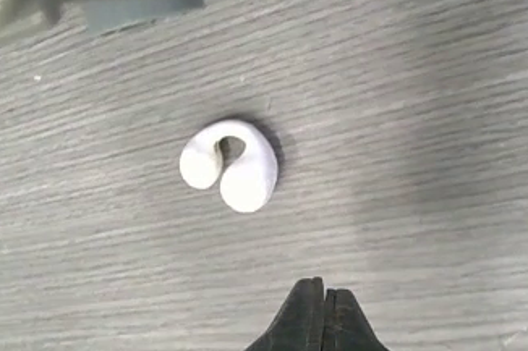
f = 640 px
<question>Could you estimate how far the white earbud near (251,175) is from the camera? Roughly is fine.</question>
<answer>17 centimetres</answer>
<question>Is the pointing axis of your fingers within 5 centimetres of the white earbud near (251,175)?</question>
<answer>yep</answer>
